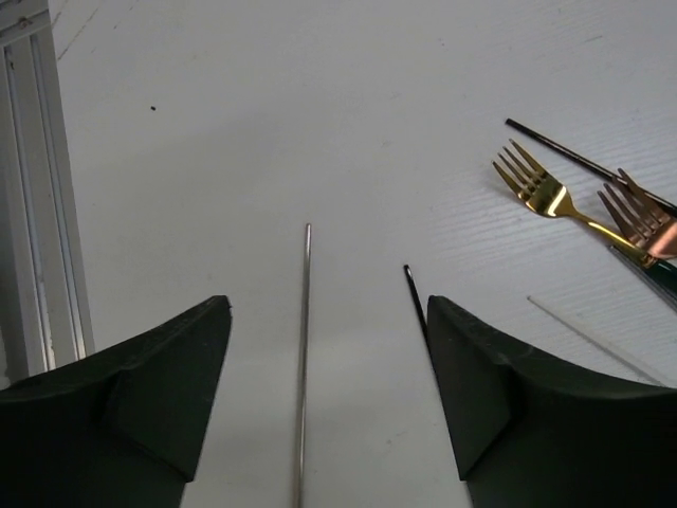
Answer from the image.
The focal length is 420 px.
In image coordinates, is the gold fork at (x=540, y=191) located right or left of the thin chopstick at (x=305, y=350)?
Right
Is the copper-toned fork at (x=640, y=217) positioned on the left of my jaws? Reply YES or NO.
NO
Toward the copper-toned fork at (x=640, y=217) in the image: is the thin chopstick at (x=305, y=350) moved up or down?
Up
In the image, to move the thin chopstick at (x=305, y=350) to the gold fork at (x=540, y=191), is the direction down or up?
Up
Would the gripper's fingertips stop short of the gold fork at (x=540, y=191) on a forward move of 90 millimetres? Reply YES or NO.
YES
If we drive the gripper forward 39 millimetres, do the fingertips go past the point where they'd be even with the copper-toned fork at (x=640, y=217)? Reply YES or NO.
NO
